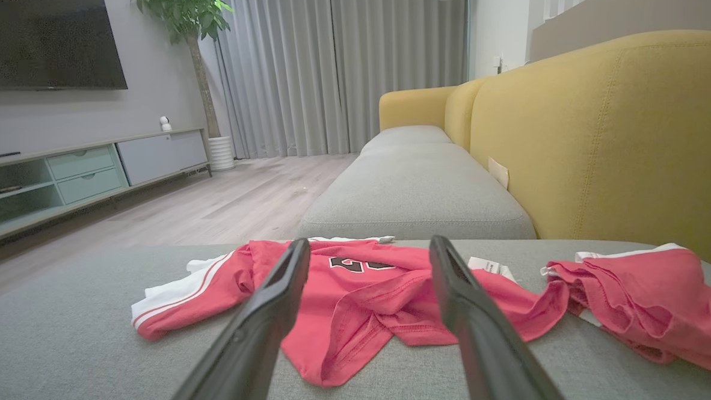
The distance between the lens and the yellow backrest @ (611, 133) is 48 centimetres.
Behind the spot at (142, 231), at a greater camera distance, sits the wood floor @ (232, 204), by 35 centimetres.
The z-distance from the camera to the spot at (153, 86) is 291 centimetres.
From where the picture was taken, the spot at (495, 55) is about 216 centimetres away.
